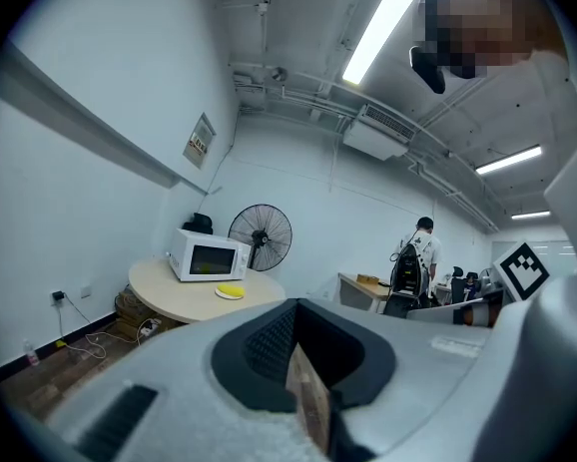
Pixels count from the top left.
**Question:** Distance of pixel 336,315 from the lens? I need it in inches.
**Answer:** 3.1 inches from the camera.

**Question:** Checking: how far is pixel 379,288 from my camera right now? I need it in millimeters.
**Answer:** Somewhere near 1609 millimeters.

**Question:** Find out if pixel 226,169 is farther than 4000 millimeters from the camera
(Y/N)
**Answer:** N.

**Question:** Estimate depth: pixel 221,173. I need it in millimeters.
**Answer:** About 2158 millimeters from the camera.

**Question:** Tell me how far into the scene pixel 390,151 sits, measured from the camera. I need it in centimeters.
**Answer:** It's 198.6 centimeters away.

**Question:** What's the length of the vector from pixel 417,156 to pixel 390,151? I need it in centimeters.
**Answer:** My estimate is 55.2 centimeters.

